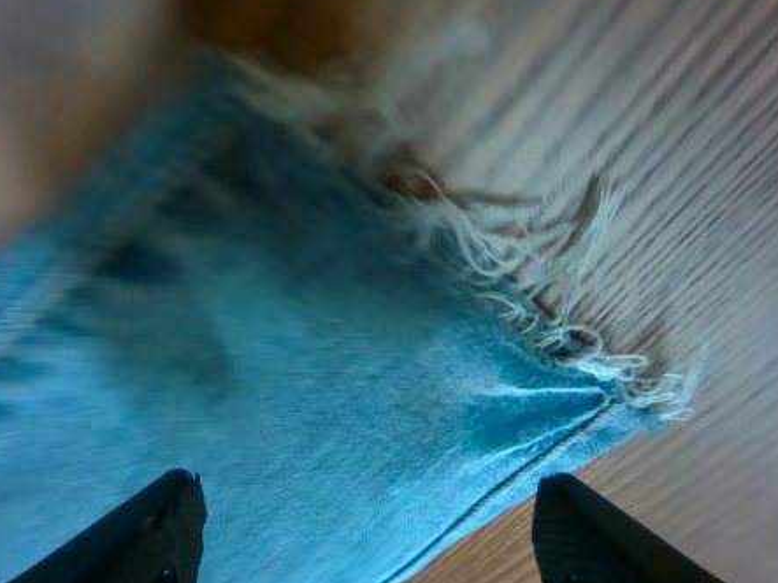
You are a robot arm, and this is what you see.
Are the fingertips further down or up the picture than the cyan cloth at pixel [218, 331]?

Down.

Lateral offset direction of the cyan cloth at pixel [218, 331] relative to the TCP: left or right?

Left.

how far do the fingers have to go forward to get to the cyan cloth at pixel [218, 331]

About 24 millimeters.

